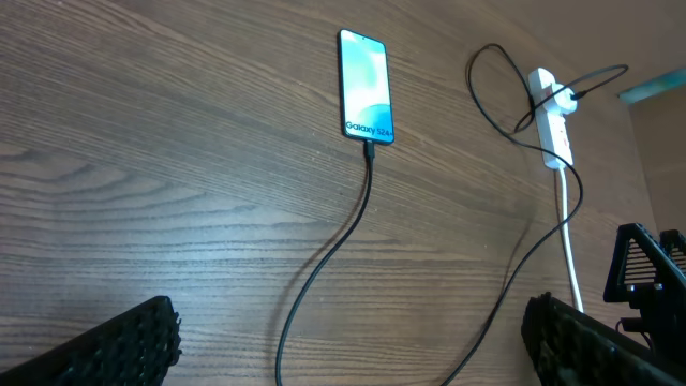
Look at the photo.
I need to move sideways to line up with the phone seen at 362,59, and the move is 0.025 m right.
The along-axis distance from the fingertips to the phone seen at 362,59 works out to 0.429 m.
